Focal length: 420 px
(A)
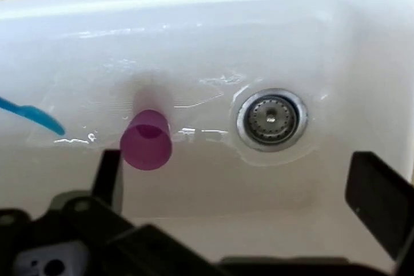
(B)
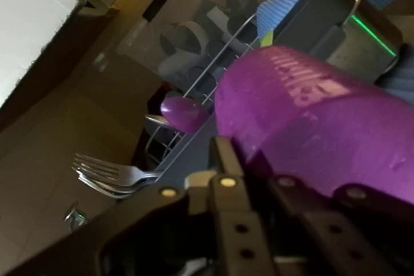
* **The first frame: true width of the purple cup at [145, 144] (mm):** 79
